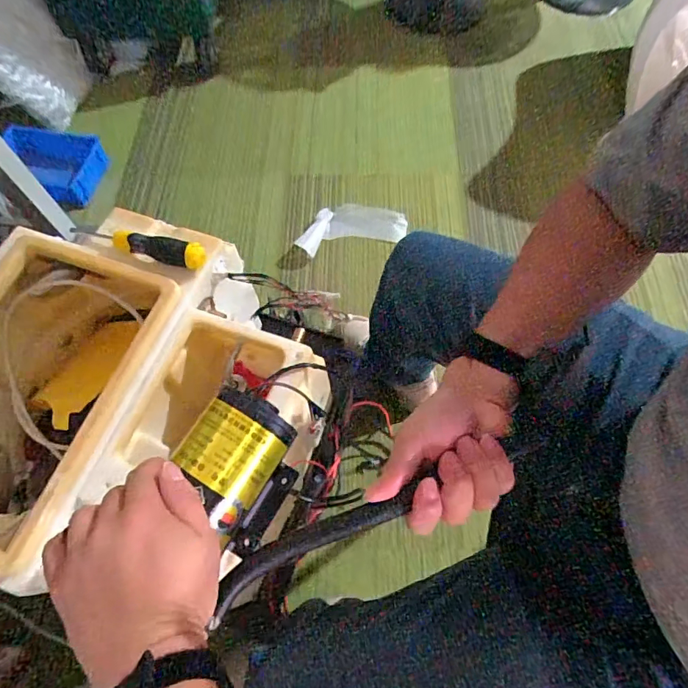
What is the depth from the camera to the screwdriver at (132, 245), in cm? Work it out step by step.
Opposite edges: (70, 229), (206, 258)
Actual size across the line of sight ≈ 15.0 cm
Size in the image = sqrt((206 - 70)^2 + (258 - 229)^2) = 139 px
Focal length ≈ 460 px
Distance = focal length * actual size / size in the image = 460 * 15.0 / 139 = 49.6 cm
